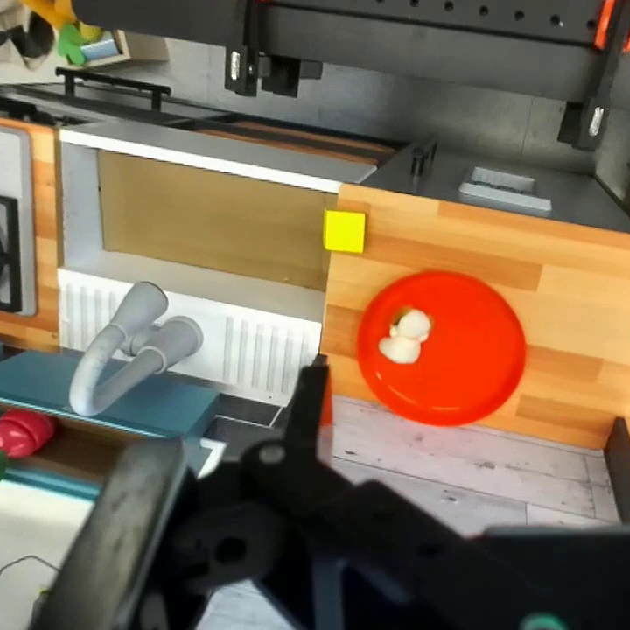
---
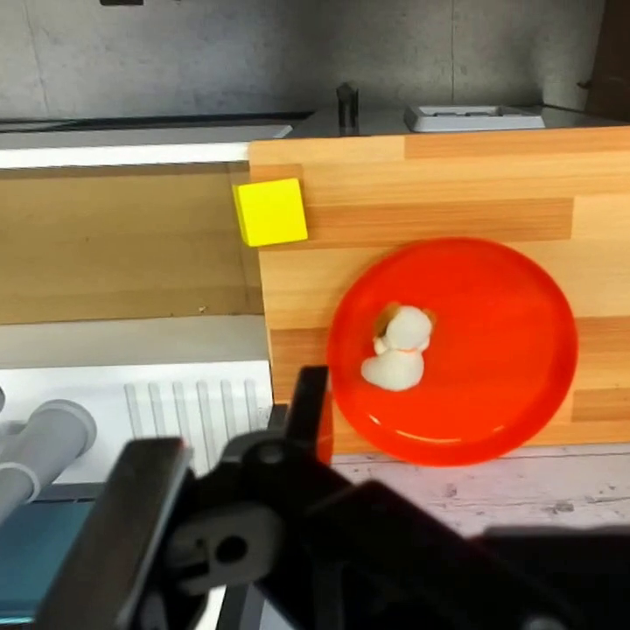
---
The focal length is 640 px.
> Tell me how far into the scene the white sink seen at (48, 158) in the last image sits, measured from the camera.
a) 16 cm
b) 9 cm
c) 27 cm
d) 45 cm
d
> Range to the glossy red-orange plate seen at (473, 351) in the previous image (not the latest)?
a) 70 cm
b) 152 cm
a
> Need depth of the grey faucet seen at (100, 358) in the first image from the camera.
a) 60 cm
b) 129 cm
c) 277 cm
a
